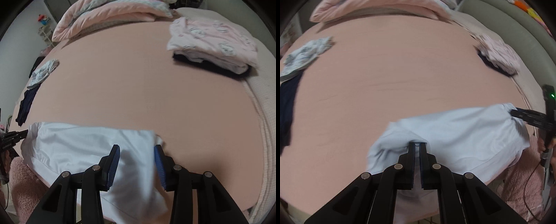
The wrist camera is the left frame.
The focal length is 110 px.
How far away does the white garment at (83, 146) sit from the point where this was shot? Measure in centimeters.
16.3 cm
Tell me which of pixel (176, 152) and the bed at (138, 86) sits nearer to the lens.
pixel (176, 152)
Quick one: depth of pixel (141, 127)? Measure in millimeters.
177 mm
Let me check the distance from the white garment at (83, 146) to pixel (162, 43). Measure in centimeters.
36.0 cm
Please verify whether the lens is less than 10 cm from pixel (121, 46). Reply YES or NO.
NO
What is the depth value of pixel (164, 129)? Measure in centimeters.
16.8 cm
